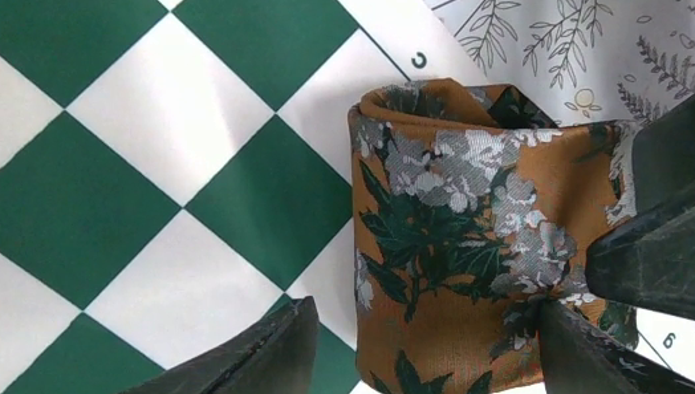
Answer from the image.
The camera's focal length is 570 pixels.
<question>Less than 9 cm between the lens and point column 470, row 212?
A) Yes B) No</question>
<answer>B</answer>
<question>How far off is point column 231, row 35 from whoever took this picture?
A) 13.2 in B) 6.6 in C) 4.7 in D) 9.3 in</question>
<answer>B</answer>
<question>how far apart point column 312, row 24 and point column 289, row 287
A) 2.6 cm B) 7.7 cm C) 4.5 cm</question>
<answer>B</answer>
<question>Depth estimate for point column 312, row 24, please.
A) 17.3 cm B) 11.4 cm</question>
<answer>A</answer>
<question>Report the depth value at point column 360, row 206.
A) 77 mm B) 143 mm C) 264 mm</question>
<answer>B</answer>
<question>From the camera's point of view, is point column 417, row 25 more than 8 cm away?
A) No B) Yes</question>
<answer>B</answer>
